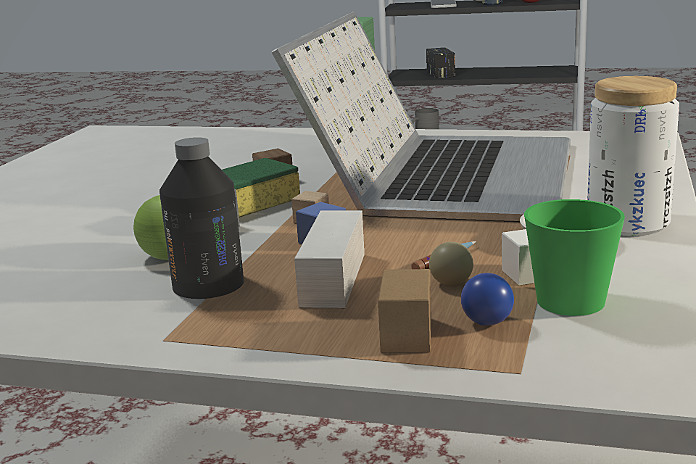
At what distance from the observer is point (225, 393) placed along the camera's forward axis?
68.4 cm

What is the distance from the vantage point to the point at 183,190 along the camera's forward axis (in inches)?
30.85

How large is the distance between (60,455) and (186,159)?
3.798 feet

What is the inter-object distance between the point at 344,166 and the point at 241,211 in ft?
0.429

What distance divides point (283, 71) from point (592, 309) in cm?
42.6

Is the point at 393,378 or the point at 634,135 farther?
the point at 634,135

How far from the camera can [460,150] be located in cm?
119.1

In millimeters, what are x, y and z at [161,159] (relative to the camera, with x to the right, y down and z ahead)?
(-269, -105, 1287)

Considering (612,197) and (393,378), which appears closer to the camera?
(393,378)

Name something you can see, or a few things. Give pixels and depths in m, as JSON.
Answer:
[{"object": "box", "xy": [404, 311], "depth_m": 0.683}, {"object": "bottle", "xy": [201, 225], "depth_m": 0.790}]

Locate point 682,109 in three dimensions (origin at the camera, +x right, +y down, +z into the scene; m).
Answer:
(1.545, -0.567, 4.130)

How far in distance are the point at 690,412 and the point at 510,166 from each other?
0.555 meters

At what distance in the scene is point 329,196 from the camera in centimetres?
107.9

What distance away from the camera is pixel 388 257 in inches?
34.81

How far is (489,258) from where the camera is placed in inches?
34.10

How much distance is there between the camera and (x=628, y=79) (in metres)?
0.903

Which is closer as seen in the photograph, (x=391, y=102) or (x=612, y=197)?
(x=612, y=197)

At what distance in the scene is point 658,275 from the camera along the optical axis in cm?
80.9
